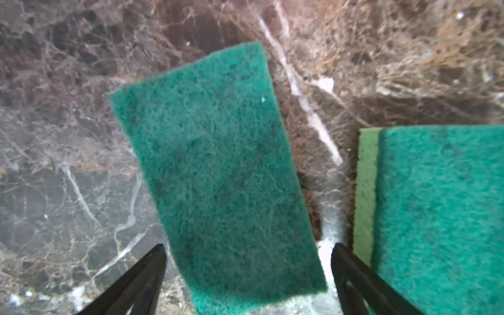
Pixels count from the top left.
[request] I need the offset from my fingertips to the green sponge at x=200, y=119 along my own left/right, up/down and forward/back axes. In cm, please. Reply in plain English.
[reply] 2.0 centimetres to the left, 6.4 centimetres up and 1.6 centimetres forward in the hand's frame.
